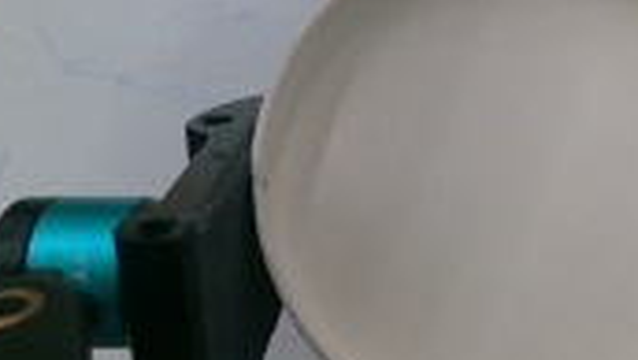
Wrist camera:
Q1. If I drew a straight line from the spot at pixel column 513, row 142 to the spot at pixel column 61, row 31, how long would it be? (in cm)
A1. approx. 26.6cm

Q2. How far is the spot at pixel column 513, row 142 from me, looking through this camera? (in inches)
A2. approx. 3.3in

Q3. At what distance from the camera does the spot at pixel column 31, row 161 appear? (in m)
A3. approx. 0.314m

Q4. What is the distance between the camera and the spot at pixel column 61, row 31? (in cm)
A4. approx. 31.8cm

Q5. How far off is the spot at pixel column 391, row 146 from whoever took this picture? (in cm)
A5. approx. 8.8cm

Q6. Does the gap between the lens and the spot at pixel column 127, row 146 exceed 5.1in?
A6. yes

